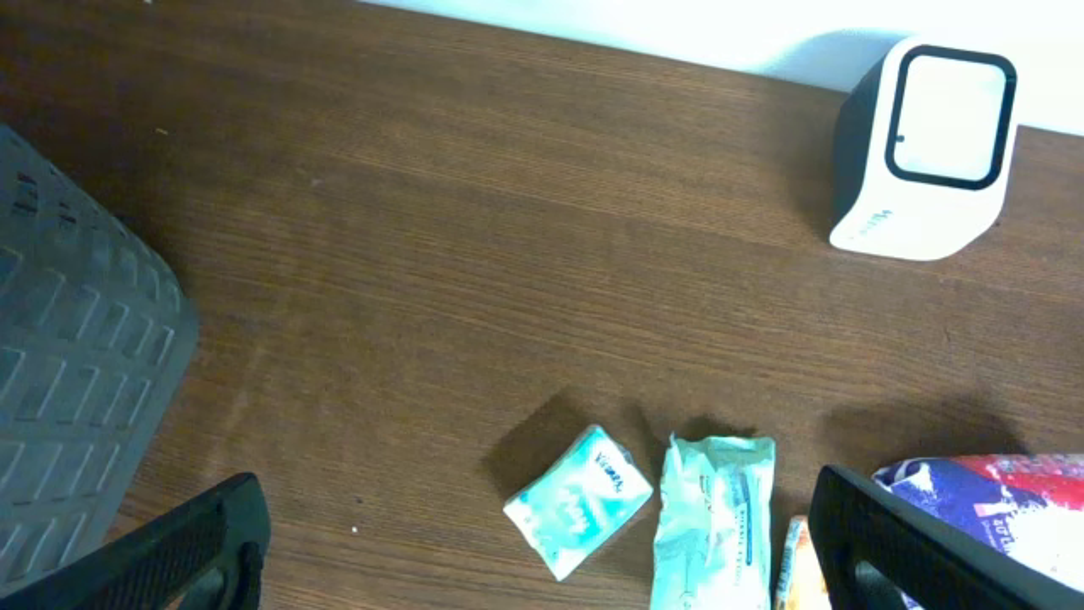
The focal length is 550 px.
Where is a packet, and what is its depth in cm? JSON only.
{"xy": [573, 507], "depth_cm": 31.6}
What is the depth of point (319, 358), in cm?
36.6
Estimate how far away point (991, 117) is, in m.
0.347
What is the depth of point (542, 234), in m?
0.399
